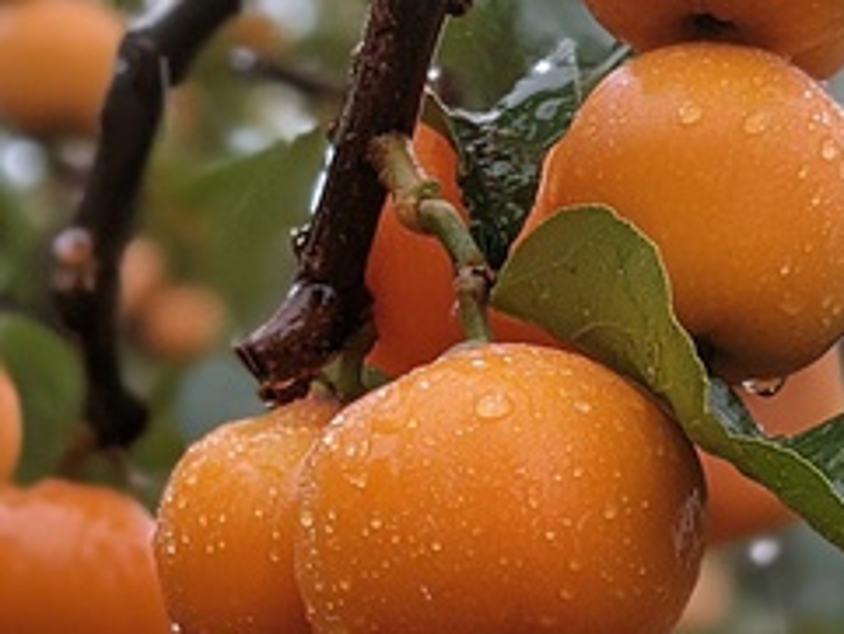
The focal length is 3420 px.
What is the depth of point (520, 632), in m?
0.53
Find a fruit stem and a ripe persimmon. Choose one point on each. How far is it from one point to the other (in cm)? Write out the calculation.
Fruit stem: at (436, 225), depth ≈ 54.0 cm
Ripe persimmon: at (499, 534), depth ≈ 51.8 cm
Offset across the image ≈ 5.1 cm
Depth offset = 54.0 − 51.8 = 2.2 cm
Total distance = √(offset across the image² + depth offset²) = √(5.1² + 2.2²) = 5.6 cm
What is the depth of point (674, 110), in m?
0.54
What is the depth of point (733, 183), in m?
0.54
